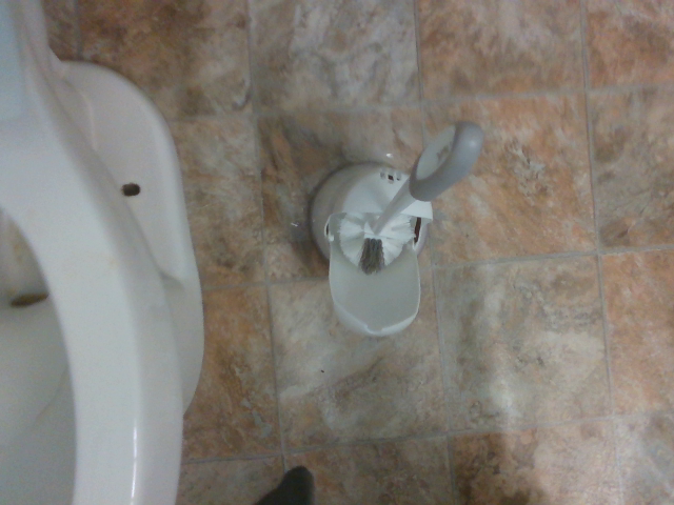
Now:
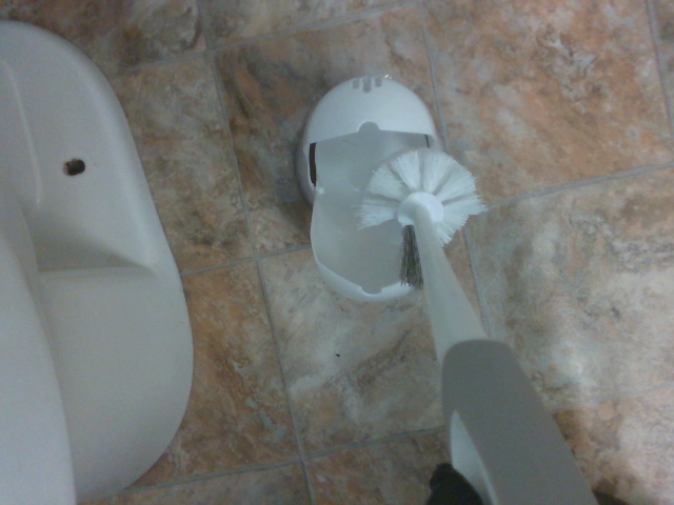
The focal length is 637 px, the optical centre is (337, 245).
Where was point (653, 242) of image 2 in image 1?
[573, 310]
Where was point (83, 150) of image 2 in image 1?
[140, 177]
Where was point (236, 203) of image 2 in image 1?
[257, 236]
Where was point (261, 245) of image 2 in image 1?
[272, 273]
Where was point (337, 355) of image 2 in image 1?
[322, 371]
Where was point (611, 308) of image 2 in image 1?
[537, 358]
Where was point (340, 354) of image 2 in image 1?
[324, 370]
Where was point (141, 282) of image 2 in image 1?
[176, 292]
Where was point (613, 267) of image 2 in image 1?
[542, 326]
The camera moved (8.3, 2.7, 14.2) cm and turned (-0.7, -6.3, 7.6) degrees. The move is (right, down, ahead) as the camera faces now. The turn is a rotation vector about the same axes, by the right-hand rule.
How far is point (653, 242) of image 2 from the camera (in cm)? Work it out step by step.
Match in image 1: (573, 310)
Lens distortion: small
Without the rotation = (573, 310) rotated by (0.7, 6.3, -7.6) degrees = (662, 267)
Parallax in y = 267 - 242 = 25 px
Pixels from centre = 267 - 245 = 22 px
Depth = (focal length * move down - pixels from centre * move ahead) / parallax = (637 * 2.7 - 22 * 14.2) / 25 = (1719.9 - 312.4) / 25 = 1407.5 / 25 = 56.3 cm
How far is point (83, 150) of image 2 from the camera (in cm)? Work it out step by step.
Match in image 1: (140, 177)
Lens distortion: small
Without the rotation = (140, 177) rotated by (0.7, 6.3, -7.6) degrees = (207, 193)
Parallax in x = 207 - 83 = 124 px
Pixels from centre = 207 - 337 = -130 px
Depth = (focal length * move right - pixels from centre * move ahead) / parallax = (637 * 8.3 - (-130) * 14.2) / 124 = (5287.1 - (-1846)) / 124 = 7133.1 / 124 = 57.5 cm
